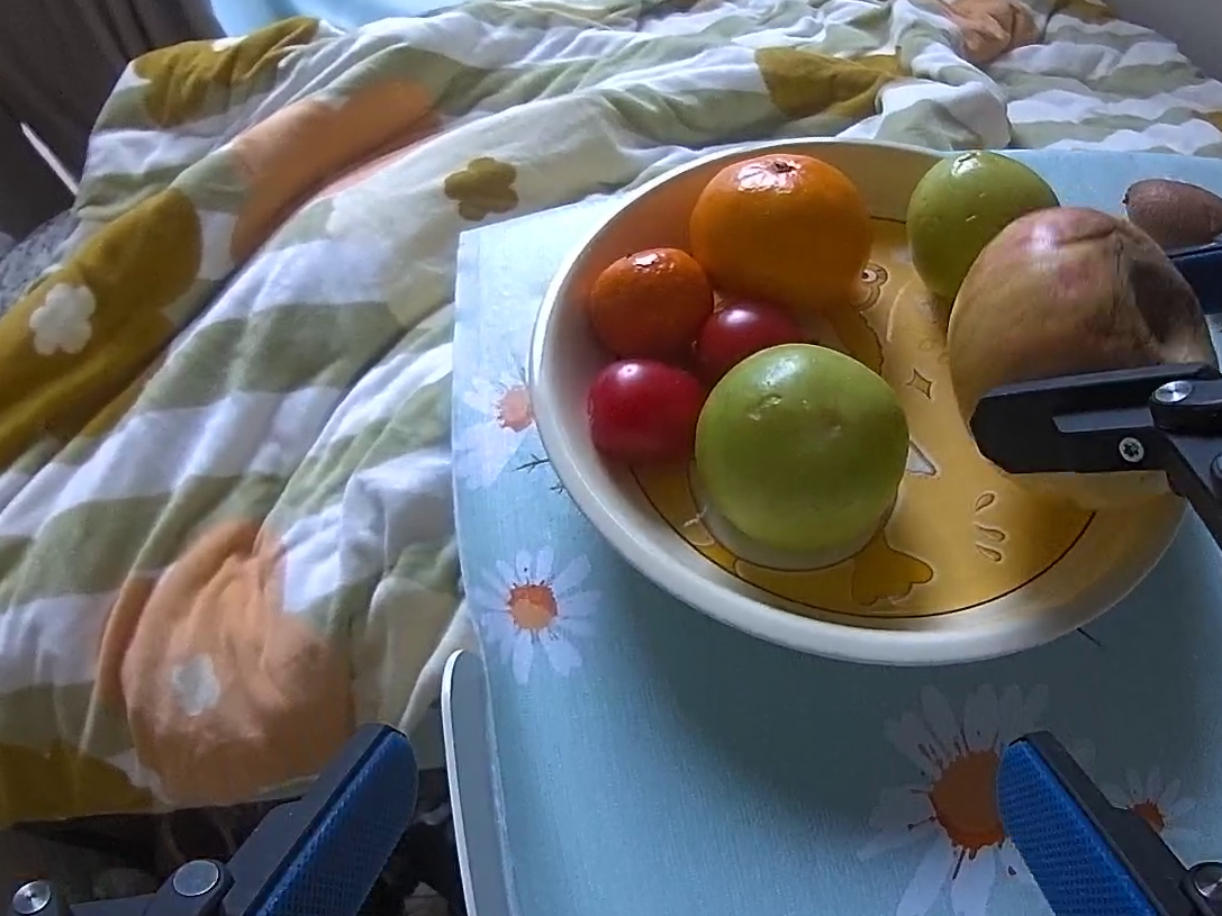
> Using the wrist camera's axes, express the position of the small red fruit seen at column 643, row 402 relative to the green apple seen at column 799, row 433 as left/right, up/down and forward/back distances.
left 3.7 cm, up 1.3 cm and forward 3.3 cm
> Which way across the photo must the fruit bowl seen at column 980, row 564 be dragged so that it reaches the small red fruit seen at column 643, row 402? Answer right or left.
left
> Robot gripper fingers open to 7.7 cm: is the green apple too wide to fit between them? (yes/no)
no
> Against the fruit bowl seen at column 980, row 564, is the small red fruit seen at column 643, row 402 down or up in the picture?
up
